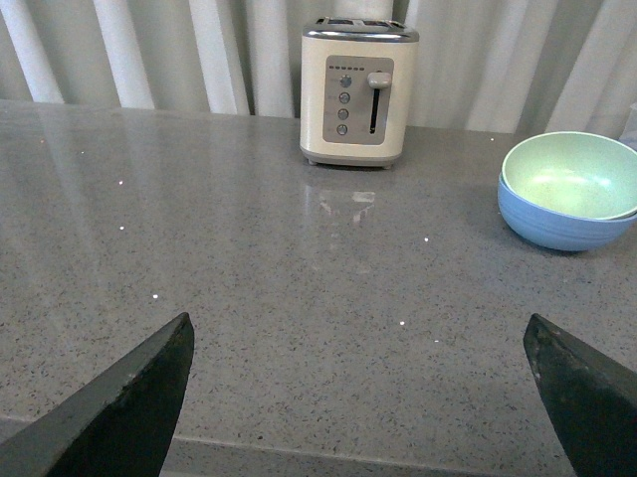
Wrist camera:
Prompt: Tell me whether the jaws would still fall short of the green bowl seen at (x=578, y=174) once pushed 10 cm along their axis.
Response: Yes.

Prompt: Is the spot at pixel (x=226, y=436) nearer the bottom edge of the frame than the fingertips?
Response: Yes.

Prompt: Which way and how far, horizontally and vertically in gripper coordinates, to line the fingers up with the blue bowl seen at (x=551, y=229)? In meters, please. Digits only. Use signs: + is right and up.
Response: (0.222, -0.112)

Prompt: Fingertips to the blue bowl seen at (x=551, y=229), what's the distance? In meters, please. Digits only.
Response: 0.364

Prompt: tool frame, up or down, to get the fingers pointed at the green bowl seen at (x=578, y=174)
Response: down

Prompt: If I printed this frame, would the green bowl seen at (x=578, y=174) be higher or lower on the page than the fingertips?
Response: Higher.

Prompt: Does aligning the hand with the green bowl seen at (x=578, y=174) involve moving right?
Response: Yes.

